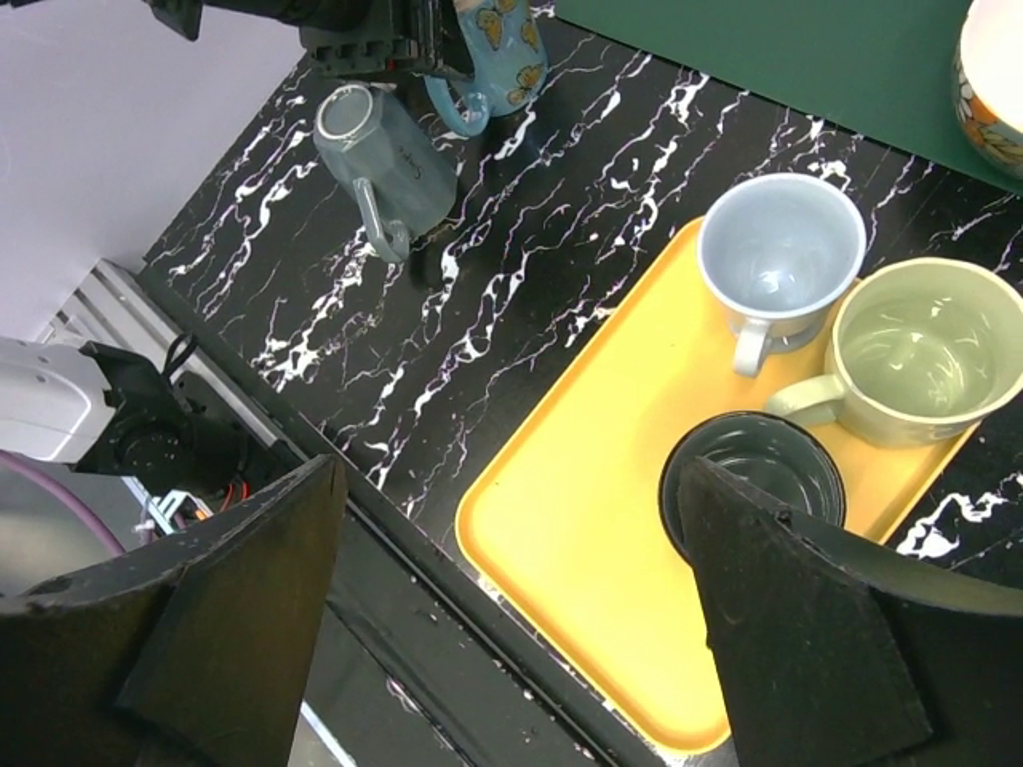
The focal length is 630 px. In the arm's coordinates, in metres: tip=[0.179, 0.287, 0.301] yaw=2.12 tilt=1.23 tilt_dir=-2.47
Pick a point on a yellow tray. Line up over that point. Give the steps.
Yellow tray: at (560, 523)
Where the gripper would land: (667, 559)
Error right in the picture ≈ -0.070 m
Error up in the picture ≈ 0.026 m
Picture right, in the arm's axes = (cos(yaw), sin(yaw)) = (cos(2.12), sin(2.12)) = (-0.522, 0.853)
Picture up, in the arm's axes = (-sin(yaw), cos(yaw)) = (-0.853, -0.522)
Move = error right × picture right + error up × picture up = -0.070 × (-0.522, 0.853) + 0.026 × (-0.853, -0.522) = (0.014, -0.073) m
Goal = tip + move = (0.179, 0.287) + (0.014, -0.073) = (0.193, 0.214) m
Distance to move = √(0.014² + (-0.073)²) = 0.074 m
Lined up before the move (within 0.02 m)? 0.074 ≥ 0.02, so no
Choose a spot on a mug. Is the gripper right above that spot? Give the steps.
Mug: at (924, 350)
Where the gripper would land: (667, 559)
Error right in the picture ≈ 0.165 m
Error up in the picture ≈ 0.114 m
Picture right, in the arm's axes = (cos(yaw), sin(yaw)) = (cos(2.12), sin(2.12)) = (-0.522, 0.853)
Picture up, in the arm's axes = (-sin(yaw), cos(yaw)) = (-0.853, -0.522)
Move = error right × picture right + error up × picture up = 0.165 × (-0.522, 0.853) + 0.114 × (-0.853, -0.522) = (-0.183, 0.081) m
Goal = tip + move = (0.179, 0.287) + (-0.183, 0.081) = (-0.004, 0.368) m
Distance to move = √((-0.183)² + 0.081²) = 0.200 m
Lined up (within 0.02 m)? 0.200 ≥ 0.02, so no
